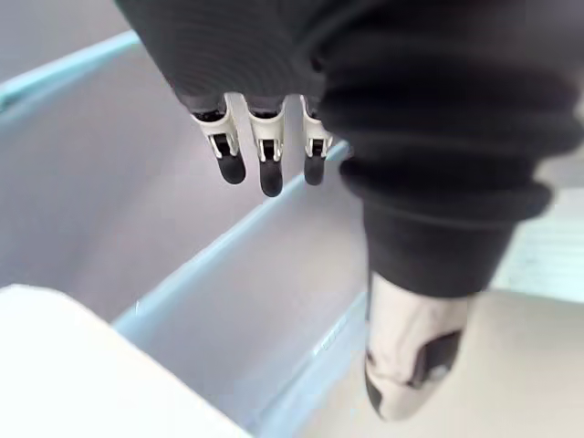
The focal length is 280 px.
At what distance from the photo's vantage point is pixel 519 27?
0.103 m

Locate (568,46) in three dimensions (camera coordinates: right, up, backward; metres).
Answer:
(0.103, 0.070, -0.106)

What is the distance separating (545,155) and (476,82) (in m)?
0.048

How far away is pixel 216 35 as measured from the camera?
0.124 metres

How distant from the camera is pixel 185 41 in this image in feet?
0.423

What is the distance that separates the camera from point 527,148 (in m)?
0.124

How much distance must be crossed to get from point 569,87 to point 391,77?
0.072m

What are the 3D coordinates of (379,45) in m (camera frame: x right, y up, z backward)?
(0.033, 0.078, -0.118)

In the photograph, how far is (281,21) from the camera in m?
0.115

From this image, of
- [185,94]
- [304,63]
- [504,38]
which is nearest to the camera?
[504,38]

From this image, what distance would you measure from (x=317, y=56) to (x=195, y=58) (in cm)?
6.0

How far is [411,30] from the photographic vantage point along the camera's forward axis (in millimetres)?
110

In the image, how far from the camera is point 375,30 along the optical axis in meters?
0.114

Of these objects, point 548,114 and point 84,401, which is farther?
point 84,401

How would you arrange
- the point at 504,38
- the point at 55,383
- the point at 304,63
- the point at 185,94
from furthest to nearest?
the point at 55,383 > the point at 185,94 > the point at 304,63 > the point at 504,38

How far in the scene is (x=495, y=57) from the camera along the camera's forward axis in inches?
4.33

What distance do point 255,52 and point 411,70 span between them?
70 mm

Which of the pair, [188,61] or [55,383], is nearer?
[188,61]

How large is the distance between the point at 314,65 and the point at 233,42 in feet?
0.125

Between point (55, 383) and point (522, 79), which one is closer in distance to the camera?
point (522, 79)

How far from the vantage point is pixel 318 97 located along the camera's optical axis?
0.148 m

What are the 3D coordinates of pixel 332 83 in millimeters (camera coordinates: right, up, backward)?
(16, 72, -137)

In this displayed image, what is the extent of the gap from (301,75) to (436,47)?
0.195ft
